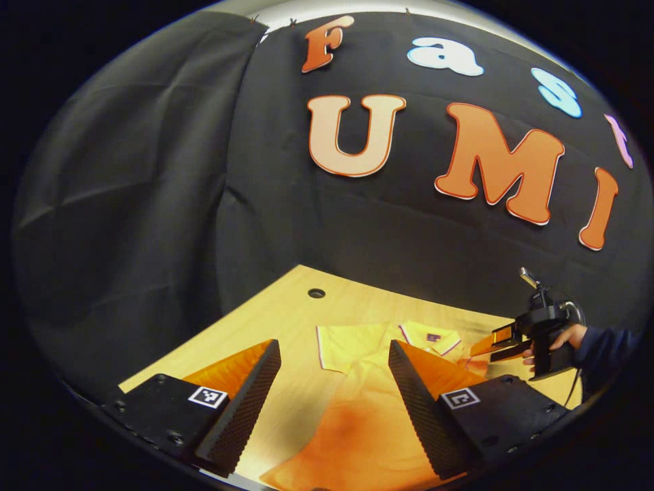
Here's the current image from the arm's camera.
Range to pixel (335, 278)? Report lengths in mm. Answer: 803
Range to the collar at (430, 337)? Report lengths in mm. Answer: 488
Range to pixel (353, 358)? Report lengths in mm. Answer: 414
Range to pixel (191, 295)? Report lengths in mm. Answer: 720
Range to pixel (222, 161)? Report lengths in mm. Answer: 742
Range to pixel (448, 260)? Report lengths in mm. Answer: 602
